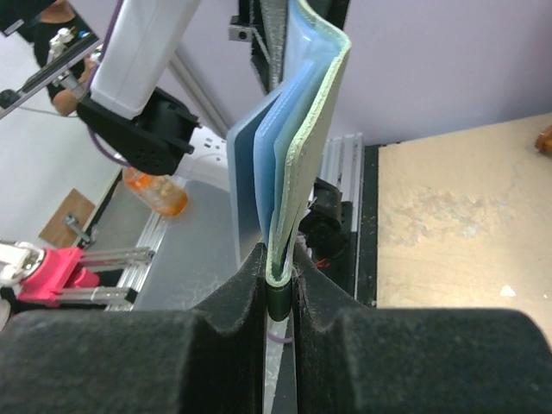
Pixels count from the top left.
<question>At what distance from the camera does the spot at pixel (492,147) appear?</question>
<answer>61.3cm</answer>
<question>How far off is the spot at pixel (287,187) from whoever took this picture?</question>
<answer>11.4cm</answer>
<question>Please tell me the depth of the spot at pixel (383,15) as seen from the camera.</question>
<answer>56.0cm</answer>
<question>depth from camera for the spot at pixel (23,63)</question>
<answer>231.5cm</answer>
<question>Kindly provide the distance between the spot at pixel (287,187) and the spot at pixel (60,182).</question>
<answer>289.1cm</answer>
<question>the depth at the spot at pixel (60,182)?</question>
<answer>248.5cm</answer>
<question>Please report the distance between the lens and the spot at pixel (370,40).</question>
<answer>59.7cm</answer>
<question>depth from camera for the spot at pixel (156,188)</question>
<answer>81.5cm</answer>
